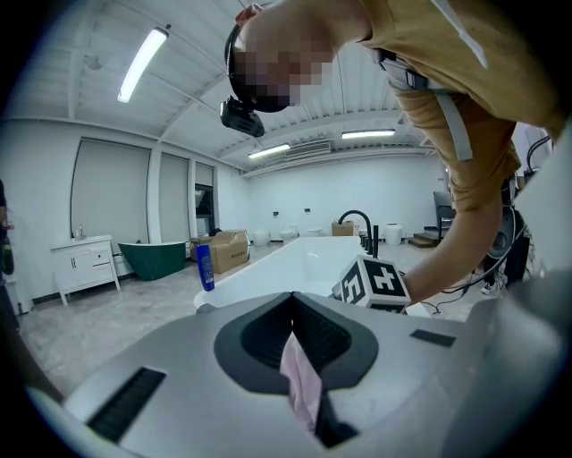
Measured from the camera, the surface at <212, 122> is 2.08 m away.
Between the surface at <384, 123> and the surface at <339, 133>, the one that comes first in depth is the surface at <384, 123>.
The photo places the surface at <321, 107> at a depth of 2.04 m.
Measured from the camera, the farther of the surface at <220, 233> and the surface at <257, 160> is the surface at <257, 160>.
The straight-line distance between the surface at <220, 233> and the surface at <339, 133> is 3.67 m.
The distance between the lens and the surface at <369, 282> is 0.14 m.
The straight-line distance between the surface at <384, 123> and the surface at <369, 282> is 3.76 m.
